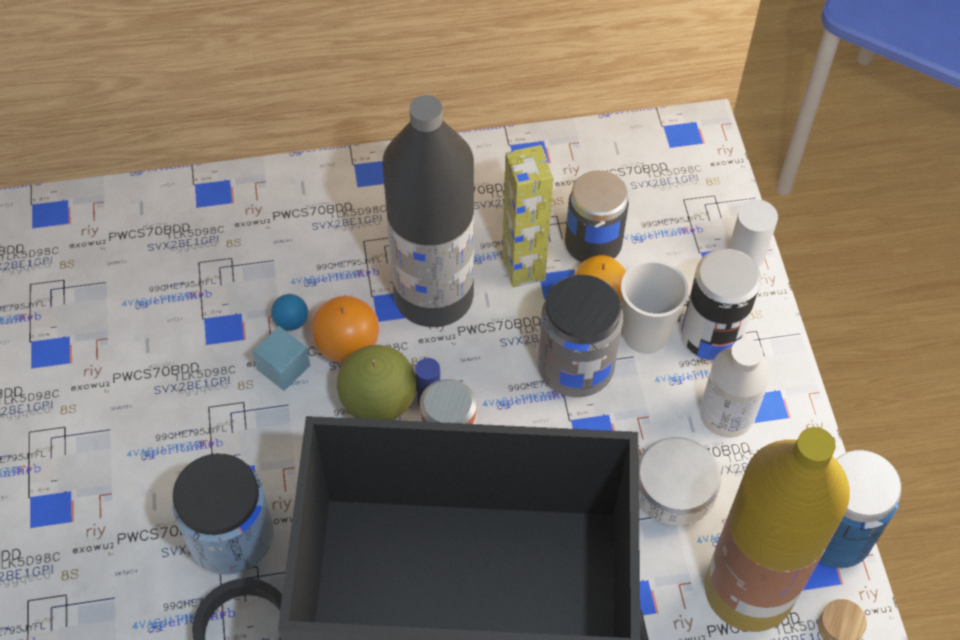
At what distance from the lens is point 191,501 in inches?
50.72

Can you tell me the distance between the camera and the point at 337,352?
1.448 meters

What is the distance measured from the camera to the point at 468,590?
1.354 meters

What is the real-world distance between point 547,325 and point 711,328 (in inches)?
6.92

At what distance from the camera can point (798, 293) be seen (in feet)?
8.241

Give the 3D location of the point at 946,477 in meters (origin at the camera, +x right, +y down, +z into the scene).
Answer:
(0.773, 0.261, 2.322)

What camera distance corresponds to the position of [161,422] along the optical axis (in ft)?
4.762

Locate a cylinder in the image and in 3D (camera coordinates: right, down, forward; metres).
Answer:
(754, 229), at (0.292, -0.096, 1.491)

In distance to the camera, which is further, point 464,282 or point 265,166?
point 265,166

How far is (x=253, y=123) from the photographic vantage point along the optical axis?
158.5cm

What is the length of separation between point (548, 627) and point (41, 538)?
0.506 meters

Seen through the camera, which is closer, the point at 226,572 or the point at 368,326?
the point at 226,572

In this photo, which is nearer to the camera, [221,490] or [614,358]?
[221,490]

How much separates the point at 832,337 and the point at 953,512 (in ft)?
1.204

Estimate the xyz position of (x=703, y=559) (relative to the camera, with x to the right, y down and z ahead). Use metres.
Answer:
(0.219, 0.235, 1.375)

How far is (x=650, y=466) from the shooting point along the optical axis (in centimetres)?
138.9

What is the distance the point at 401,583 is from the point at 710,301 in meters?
0.413

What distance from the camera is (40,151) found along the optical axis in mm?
1567
